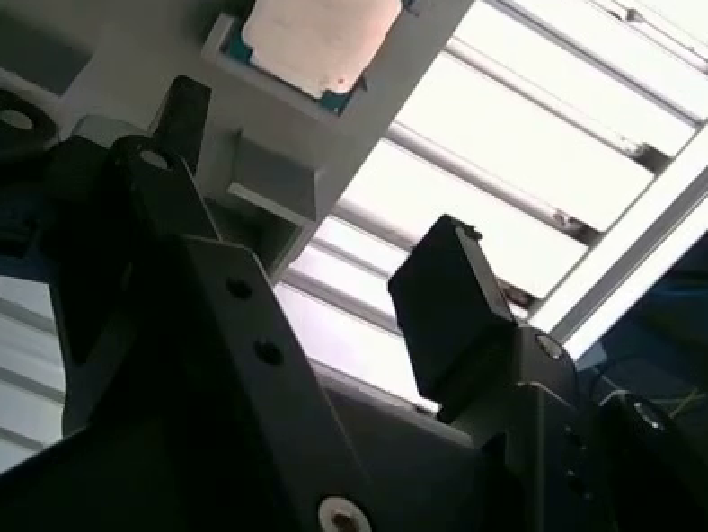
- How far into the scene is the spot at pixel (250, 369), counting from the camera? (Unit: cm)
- The spot at pixel (250, 369) is at a depth of 7.4 cm.
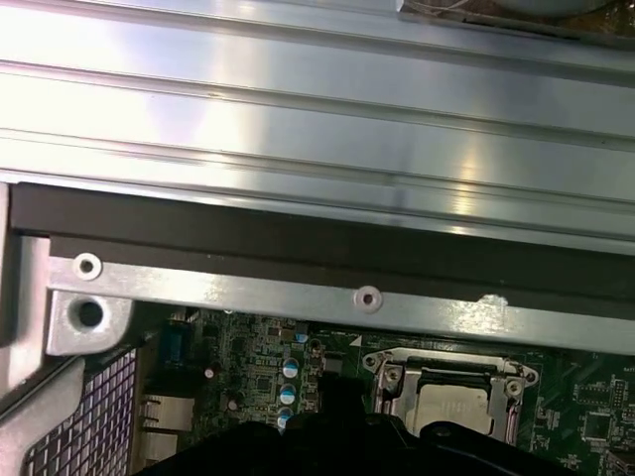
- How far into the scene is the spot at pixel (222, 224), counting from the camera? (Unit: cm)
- The spot at pixel (222, 224) is at a depth of 6.9 cm.
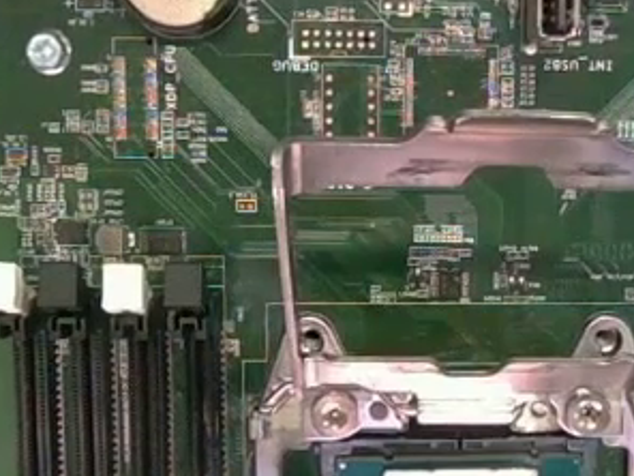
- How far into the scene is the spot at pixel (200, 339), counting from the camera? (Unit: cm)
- The spot at pixel (200, 339) is at a depth of 16.1 cm.
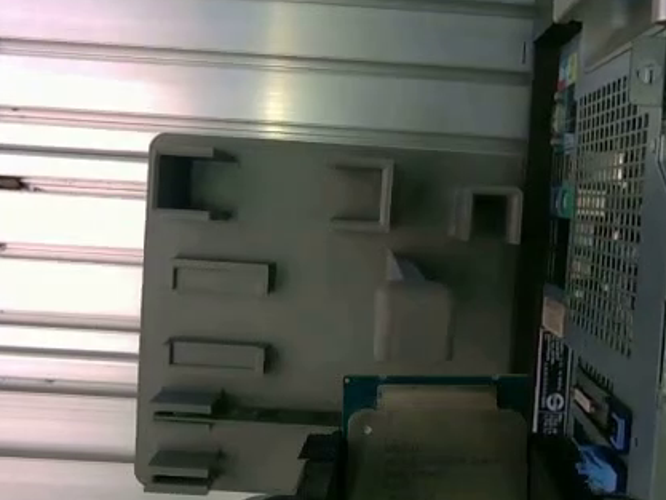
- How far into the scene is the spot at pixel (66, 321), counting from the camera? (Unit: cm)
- The spot at pixel (66, 321) is at a depth of 39.3 cm.
